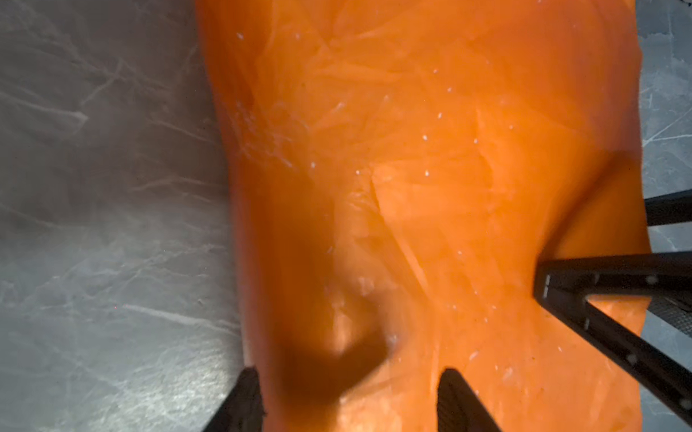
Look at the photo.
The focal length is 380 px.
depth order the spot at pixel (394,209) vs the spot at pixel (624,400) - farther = The spot at pixel (624,400).
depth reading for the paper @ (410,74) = 100 mm.
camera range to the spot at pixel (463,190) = 115 mm.
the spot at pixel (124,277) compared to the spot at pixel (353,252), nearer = The spot at pixel (353,252).
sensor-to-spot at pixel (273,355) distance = 103 mm.
